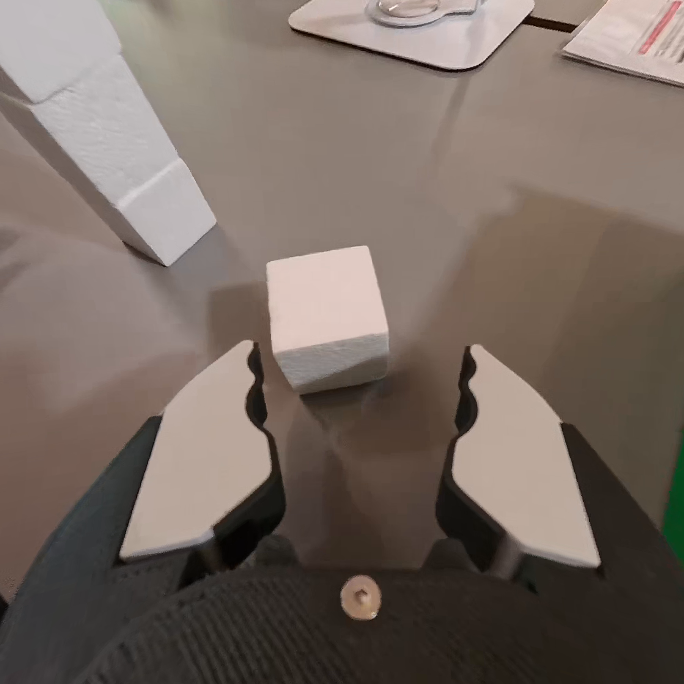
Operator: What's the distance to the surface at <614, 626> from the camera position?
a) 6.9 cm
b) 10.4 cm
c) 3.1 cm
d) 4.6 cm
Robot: d
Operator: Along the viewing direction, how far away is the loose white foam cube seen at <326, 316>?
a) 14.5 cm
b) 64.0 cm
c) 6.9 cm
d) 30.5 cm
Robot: a
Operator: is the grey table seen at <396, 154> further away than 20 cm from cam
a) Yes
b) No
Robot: a
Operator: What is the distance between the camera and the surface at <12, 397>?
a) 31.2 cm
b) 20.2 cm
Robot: b
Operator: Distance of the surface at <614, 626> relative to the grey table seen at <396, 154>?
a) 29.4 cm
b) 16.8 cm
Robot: a
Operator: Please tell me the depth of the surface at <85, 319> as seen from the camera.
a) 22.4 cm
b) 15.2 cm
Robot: a
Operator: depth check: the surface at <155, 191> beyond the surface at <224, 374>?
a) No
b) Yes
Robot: b
